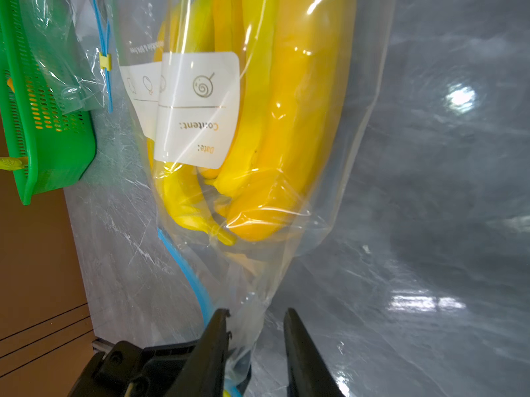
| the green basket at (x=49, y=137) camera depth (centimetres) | 36.0 |
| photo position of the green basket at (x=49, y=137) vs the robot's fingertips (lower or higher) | higher |
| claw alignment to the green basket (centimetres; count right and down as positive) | (-33.6, -0.4) |
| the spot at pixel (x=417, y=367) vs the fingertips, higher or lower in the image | lower |
